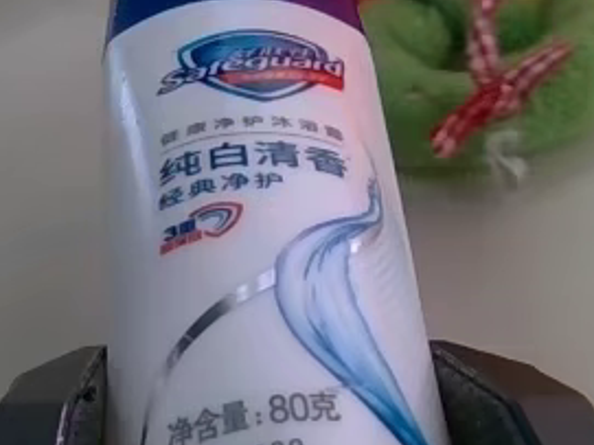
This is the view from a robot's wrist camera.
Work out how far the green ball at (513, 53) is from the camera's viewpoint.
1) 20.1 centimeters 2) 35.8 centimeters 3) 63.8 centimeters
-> 1) 20.1 centimeters
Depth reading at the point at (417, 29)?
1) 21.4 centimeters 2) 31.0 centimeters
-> 1) 21.4 centimeters
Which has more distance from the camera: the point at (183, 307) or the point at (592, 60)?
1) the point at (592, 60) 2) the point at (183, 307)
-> 1) the point at (592, 60)
